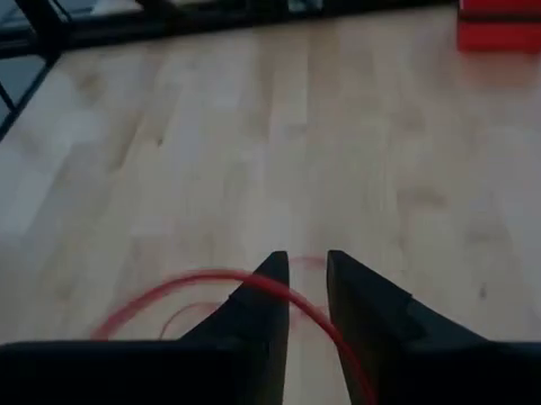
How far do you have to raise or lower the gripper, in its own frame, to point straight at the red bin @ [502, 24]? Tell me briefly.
The gripper should go 102 millimetres up.
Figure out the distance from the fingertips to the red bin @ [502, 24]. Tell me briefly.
443 millimetres from the fingertips.
